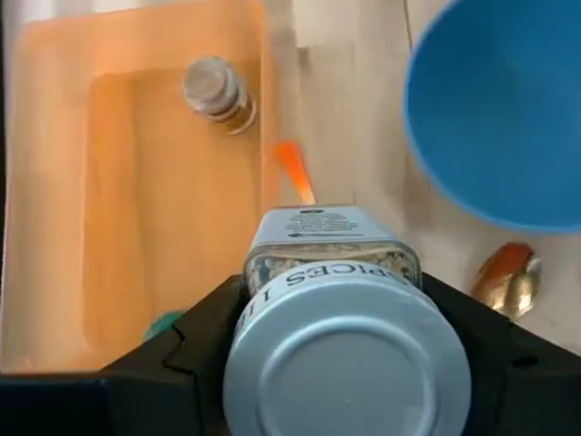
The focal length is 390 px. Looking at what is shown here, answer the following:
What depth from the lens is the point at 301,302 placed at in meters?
0.067

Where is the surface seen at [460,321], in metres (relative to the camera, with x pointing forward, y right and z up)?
(0.078, 0.034, -0.021)

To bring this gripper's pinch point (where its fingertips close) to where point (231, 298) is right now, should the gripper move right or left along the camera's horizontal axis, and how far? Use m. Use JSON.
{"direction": "left", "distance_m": 0.023}

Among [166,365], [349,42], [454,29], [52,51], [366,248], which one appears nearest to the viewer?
[166,365]

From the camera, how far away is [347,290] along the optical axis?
0.067m

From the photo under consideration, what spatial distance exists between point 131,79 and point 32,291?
198 millimetres

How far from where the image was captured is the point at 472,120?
26.6 centimetres

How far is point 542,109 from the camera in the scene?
265mm

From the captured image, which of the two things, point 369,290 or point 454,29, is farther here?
point 454,29

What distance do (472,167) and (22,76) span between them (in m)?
0.383

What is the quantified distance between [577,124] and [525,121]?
0.032 metres

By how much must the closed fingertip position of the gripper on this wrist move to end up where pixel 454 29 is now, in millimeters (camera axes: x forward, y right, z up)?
(119, 86, 130)

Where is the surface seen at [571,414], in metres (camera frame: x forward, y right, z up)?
(0.051, 0.037, -0.026)

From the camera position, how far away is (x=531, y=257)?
24.0 centimetres

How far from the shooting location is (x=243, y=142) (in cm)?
31.1

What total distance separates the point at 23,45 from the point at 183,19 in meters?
0.156

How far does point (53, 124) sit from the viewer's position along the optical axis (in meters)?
0.344

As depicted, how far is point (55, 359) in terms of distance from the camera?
1.058ft

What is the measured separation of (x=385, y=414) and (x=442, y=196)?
0.237 m

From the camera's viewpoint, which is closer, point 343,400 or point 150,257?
point 343,400

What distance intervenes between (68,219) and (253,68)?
0.662ft

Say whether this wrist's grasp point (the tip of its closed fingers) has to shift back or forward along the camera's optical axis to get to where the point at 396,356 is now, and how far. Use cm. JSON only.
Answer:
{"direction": "back", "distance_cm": 4.3}

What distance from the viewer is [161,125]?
0.326 m

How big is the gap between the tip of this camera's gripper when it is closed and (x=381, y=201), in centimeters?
19.0

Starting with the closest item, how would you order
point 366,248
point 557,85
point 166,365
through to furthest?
1. point 166,365
2. point 366,248
3. point 557,85

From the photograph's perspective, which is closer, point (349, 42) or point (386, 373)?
point (386, 373)

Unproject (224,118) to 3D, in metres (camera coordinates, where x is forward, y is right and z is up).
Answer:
(0.291, -0.049, 0.074)
